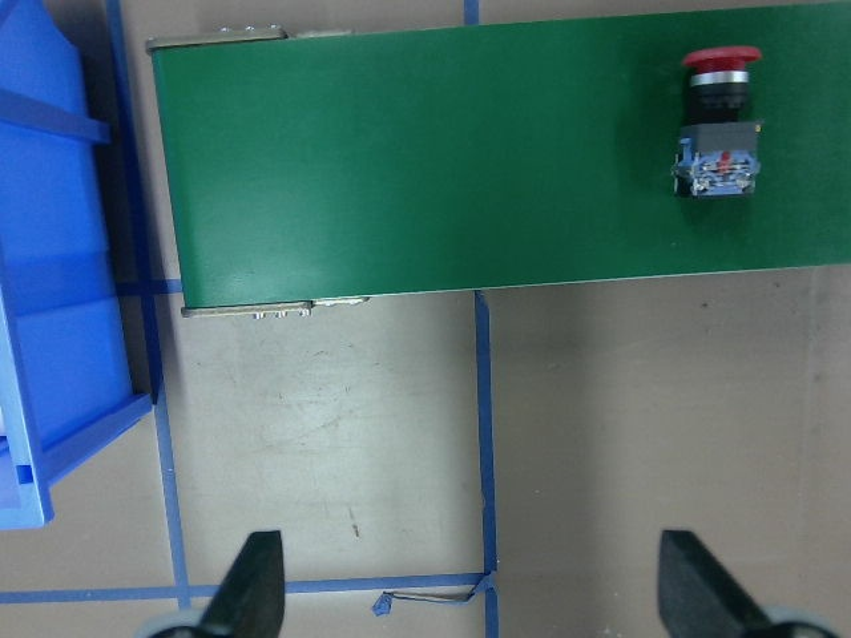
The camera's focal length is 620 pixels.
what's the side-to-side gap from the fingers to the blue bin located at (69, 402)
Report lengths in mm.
About 229 millimetres to the left.
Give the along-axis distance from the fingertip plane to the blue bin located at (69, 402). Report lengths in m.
Close to 0.207 metres.
